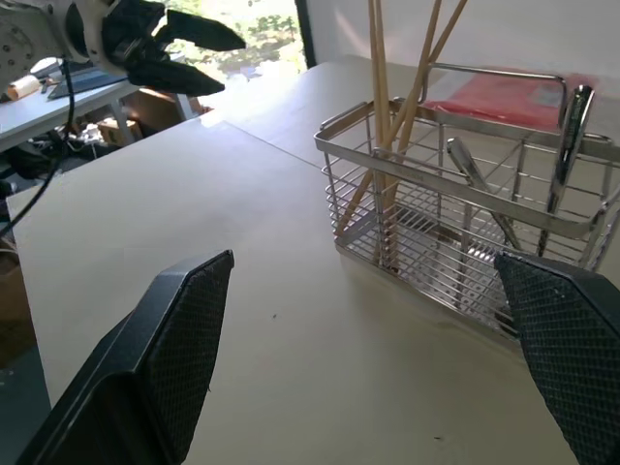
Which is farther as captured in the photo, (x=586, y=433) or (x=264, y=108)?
(x=264, y=108)

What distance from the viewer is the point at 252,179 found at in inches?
21.96

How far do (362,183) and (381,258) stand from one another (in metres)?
0.077

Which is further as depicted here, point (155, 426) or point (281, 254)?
point (281, 254)

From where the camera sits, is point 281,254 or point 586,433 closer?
point 586,433

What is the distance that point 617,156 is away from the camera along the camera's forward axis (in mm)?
223

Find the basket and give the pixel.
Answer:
(455, 207)

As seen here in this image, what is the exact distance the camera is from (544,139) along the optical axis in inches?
9.75

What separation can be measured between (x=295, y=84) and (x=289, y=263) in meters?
0.563

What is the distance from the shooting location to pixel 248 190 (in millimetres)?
538

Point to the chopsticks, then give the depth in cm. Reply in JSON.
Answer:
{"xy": [380, 116], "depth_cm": 33.4}

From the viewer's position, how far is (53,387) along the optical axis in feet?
1.131

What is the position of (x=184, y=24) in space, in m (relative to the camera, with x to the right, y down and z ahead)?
(-0.109, -0.190, 0.343)

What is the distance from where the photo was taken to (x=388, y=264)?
36.1 centimetres

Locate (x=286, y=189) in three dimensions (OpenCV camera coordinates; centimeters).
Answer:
(-2.5, -5.9, 52.0)

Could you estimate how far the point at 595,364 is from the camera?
65mm

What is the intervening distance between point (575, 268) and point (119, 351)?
0.087 meters

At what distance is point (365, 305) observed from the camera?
0.344m

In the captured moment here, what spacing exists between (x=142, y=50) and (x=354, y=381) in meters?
0.333
